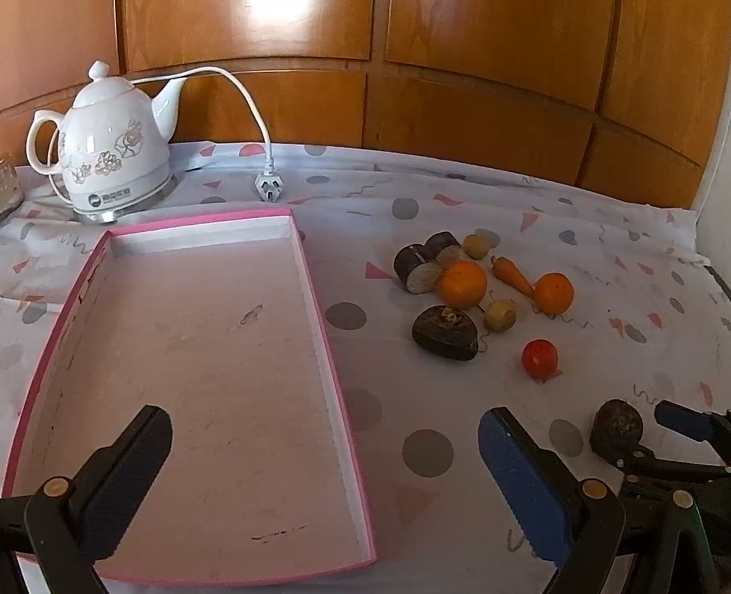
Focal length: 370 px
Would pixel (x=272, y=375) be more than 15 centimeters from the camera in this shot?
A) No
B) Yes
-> B)
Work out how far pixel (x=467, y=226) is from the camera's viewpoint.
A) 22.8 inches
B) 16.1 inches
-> B)
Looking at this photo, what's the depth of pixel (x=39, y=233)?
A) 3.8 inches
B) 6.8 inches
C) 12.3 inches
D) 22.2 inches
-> C)
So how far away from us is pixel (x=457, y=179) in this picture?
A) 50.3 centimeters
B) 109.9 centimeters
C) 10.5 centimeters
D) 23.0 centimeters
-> A)
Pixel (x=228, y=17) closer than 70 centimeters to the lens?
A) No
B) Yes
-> B)
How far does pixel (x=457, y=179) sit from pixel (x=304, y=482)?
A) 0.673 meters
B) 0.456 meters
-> B)
